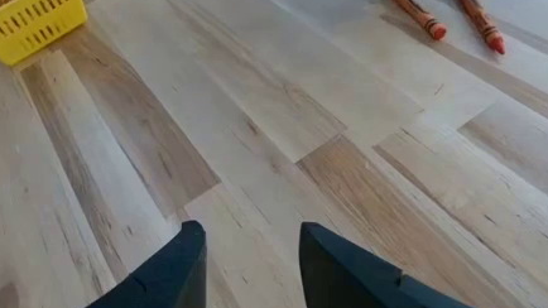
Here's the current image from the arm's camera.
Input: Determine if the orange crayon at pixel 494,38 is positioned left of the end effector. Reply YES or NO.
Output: NO.
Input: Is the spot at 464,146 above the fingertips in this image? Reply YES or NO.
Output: YES.
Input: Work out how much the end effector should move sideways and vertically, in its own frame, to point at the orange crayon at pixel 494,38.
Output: Move the gripper 17.5 centimeters right and 4.2 centimeters up.
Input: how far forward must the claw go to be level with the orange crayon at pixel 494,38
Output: It's 19.4 centimeters.
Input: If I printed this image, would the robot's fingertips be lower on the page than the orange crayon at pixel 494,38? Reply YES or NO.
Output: YES.
